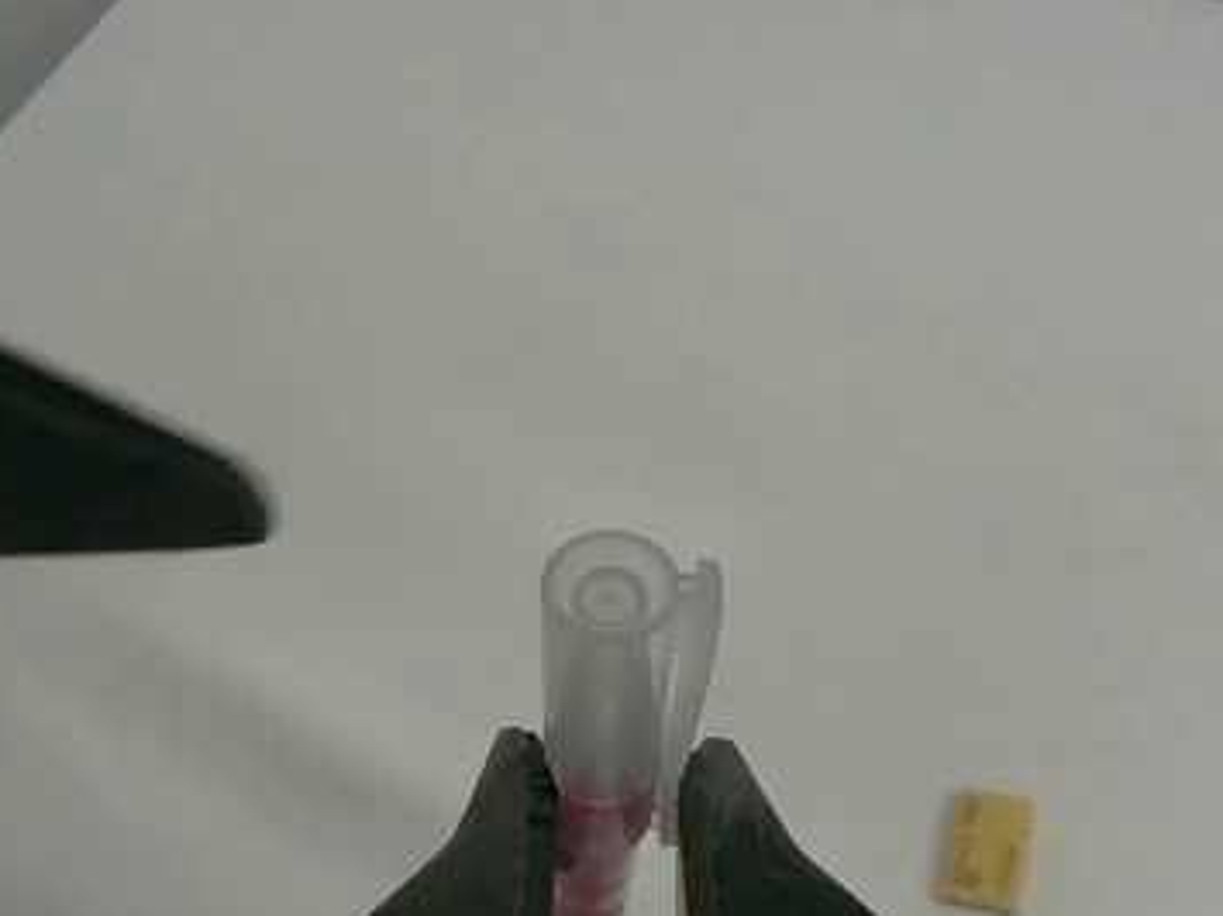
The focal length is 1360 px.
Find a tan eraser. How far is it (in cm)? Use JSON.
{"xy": [987, 838], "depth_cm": 38.7}
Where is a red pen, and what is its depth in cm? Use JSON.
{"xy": [628, 625], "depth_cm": 10.2}
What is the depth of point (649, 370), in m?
0.506
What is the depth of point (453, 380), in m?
0.528
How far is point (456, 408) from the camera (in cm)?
52.1
